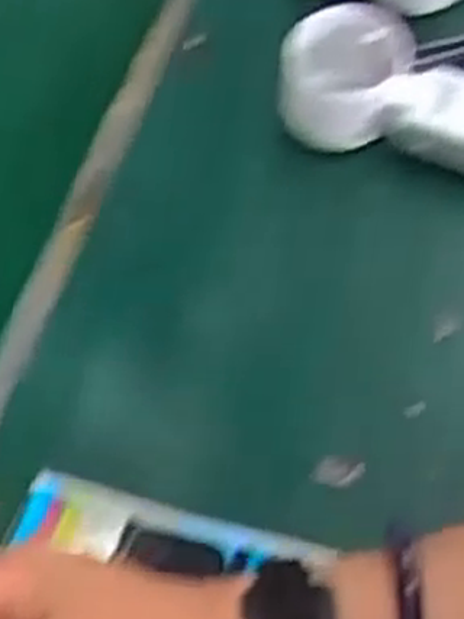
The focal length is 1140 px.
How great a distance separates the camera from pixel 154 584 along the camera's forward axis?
0.43 meters

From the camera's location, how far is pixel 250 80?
0.65 metres

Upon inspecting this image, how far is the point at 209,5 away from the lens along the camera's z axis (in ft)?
2.23

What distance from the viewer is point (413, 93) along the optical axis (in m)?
0.59

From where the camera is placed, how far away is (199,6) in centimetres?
68.1

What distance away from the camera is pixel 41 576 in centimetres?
42.9

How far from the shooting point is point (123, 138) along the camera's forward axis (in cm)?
64.3

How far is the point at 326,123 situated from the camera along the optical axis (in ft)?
1.97

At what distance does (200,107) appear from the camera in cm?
64.4
